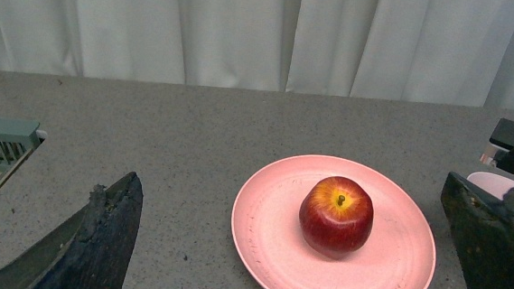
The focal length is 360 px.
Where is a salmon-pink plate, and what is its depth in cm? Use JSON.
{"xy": [369, 286], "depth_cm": 37.2}
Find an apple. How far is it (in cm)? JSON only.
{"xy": [337, 211], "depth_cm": 37.0}
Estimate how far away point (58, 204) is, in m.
0.455
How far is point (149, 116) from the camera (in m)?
0.631
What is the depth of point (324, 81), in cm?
71.7
